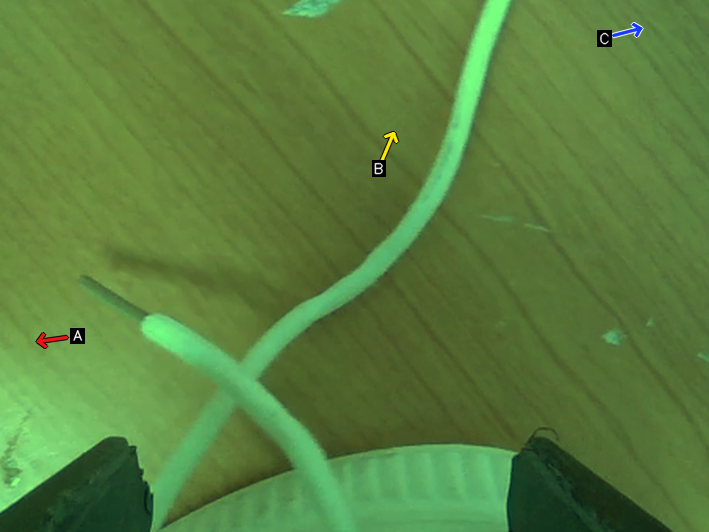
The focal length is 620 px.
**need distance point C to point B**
62 mm

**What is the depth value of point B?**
136 mm

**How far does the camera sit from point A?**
129 mm

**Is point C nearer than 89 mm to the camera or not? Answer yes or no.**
no

